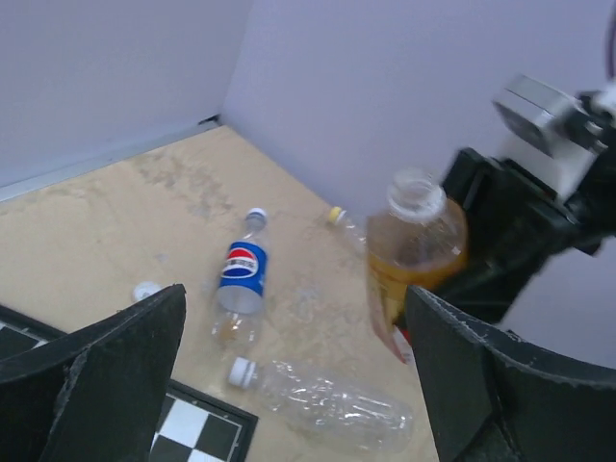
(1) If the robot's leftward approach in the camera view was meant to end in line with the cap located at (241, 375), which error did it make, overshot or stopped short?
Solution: stopped short
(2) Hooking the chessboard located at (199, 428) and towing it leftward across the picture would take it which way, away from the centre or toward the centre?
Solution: away from the centre
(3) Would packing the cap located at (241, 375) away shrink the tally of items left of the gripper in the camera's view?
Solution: yes
